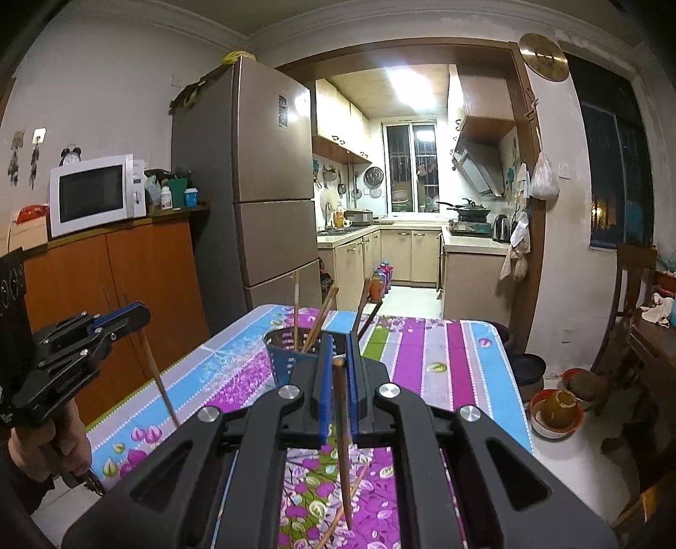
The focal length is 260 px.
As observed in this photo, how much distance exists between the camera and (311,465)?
29.9cm

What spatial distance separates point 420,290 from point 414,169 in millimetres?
1683

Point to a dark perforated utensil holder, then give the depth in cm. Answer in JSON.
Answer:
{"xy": [280, 352], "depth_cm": 36.9}

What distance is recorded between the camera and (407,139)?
318.8 centimetres

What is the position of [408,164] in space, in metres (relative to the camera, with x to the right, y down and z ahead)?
(0.973, -1.620, 3.320)

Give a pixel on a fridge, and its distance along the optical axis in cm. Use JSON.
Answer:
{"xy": [262, 178], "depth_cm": 101.9}

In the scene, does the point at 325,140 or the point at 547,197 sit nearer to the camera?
the point at 547,197

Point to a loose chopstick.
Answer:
(341, 511)

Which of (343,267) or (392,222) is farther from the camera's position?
(392,222)

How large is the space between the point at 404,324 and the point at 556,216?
1144 millimetres

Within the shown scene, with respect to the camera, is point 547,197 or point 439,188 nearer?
point 547,197

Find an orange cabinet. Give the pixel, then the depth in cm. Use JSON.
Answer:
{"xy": [126, 287], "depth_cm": 71.3}

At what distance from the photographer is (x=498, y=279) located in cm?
148.5

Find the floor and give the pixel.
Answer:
(563, 461)

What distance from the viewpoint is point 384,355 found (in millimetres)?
569

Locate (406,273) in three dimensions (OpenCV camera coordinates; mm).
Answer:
(851, -81, 3213)

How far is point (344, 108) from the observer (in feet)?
7.675

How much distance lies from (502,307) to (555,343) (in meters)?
0.479

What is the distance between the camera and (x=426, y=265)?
307.8cm

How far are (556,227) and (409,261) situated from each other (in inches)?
84.24

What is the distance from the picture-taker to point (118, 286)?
680 millimetres

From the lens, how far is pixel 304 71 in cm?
136.4
